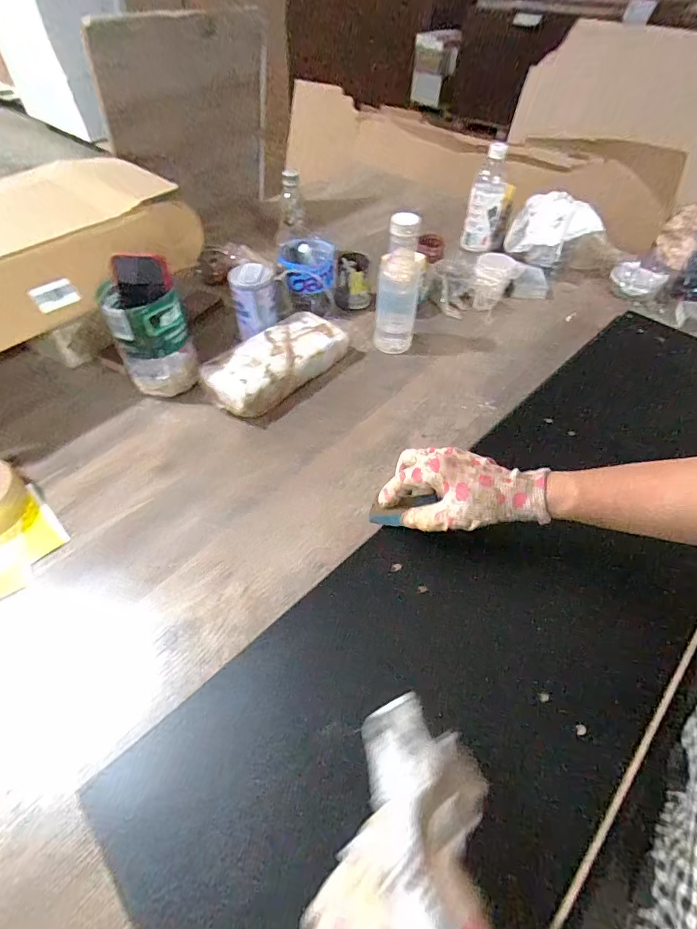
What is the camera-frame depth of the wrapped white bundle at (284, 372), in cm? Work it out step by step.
Edge pixels: (213, 402), (343, 326)
Physical span across the line of sight ≈ 23.8 cm
Apparent span = √((343 - 213)² + (402 - 326)²) = 151 px
Focal length ≈ 430 px
Distance = focal length · physical span / apparent span = 430 · 23.8 / 151 = 67.8 cm
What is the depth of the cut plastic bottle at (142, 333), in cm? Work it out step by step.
Edge pixels: (113, 283), (158, 398)
Physical span across the line of sight ≈ 18.2 cm
Apparent span = √((158 - 113)² + (398 - 283)²) = 123 px
Distance = focal length · physical span / apparent span = 430 · 18.2 / 123 = 63.6 cm
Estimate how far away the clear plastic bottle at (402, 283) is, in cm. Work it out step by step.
Edge pixels: (411, 212), (387, 354)
Physical span across the line of sight ≈ 23.0 cm
Apparent span = √((411 - 387)² + (354 - 212)²) = 144 px
Distance = focal length · physical span / apparent span = 430 · 23.0 / 144 = 68.7 cm
